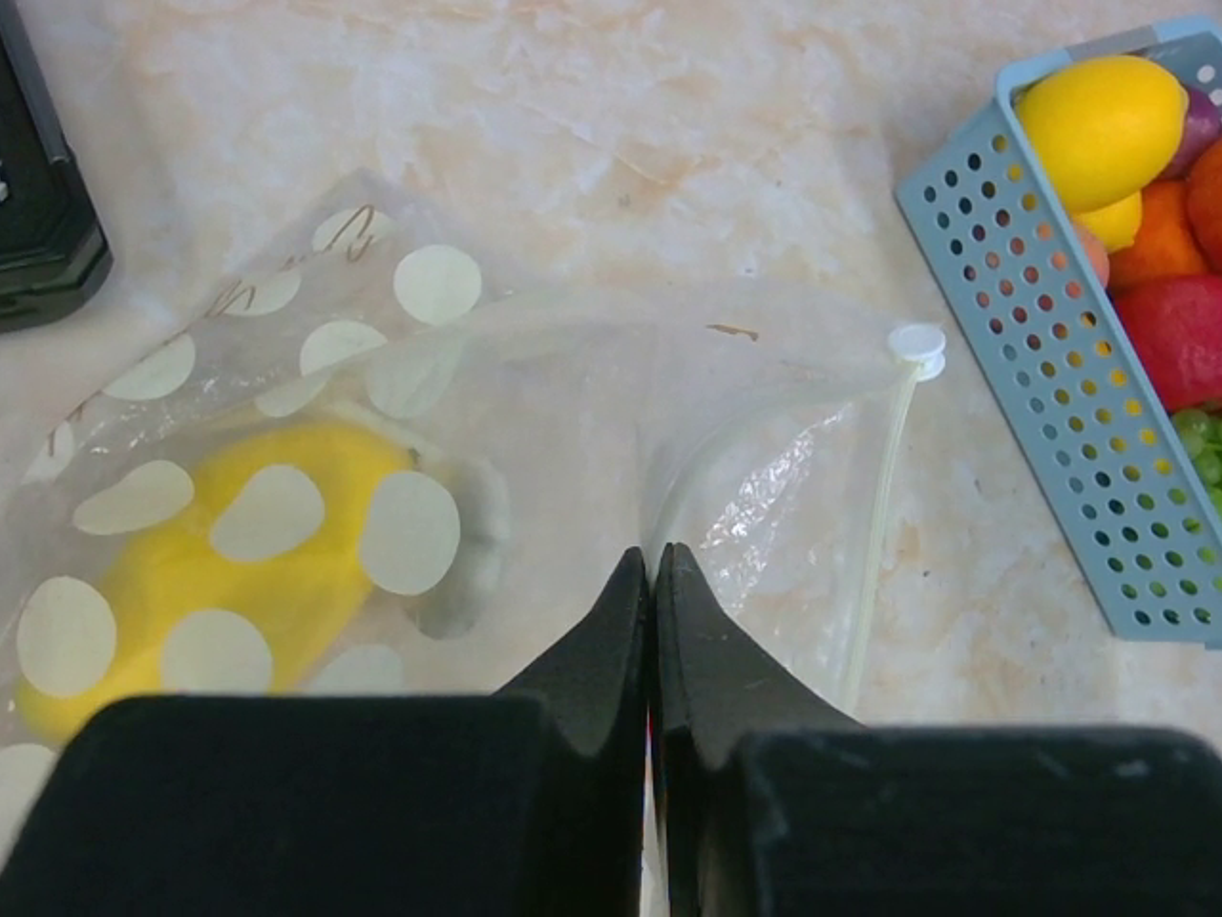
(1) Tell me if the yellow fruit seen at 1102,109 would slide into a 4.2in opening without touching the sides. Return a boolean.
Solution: True
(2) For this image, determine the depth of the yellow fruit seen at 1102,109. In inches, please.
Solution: 13.9in
